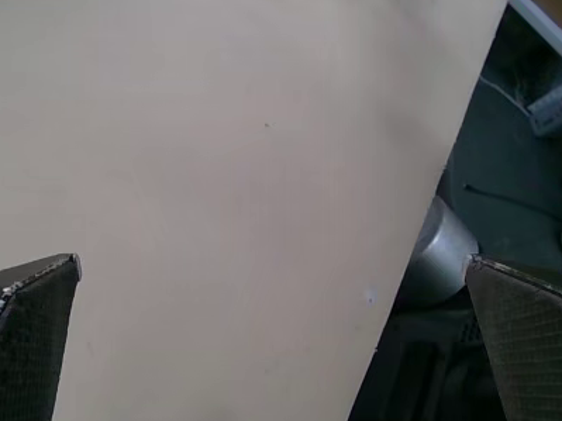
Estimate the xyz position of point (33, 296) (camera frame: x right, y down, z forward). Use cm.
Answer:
(-3.5, 1.2, 7.5)

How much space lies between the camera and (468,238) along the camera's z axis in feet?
1.205

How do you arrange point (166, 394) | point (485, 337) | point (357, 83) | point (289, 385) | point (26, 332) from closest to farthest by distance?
point (26, 332)
point (485, 337)
point (166, 394)
point (289, 385)
point (357, 83)

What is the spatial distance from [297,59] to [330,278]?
3.29 inches

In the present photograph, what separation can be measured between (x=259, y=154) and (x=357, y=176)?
4.0 centimetres

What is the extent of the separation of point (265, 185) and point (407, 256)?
0.193 ft

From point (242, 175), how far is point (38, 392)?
105 mm

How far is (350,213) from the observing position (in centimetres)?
19.0

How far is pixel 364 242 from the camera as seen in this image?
18.8 cm

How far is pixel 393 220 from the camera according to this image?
0.200 meters

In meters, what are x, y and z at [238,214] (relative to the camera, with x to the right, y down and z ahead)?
(-0.013, 0.001, 0.164)

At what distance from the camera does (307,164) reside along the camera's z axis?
0.619ft

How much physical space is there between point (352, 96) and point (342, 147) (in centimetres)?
2.6

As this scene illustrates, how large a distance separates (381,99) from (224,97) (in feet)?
0.238

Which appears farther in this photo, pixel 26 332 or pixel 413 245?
pixel 413 245

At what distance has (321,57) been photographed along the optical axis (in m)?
0.215

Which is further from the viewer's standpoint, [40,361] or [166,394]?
[166,394]

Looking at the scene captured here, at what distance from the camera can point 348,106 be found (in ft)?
0.697

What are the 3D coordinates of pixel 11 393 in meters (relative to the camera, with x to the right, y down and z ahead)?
(-0.034, 0.023, 0.066)

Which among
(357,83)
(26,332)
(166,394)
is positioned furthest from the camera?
(357,83)

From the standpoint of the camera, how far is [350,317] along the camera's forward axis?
0.171 m

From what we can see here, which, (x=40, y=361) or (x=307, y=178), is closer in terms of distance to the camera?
(x=40, y=361)

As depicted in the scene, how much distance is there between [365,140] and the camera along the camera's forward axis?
21.0cm
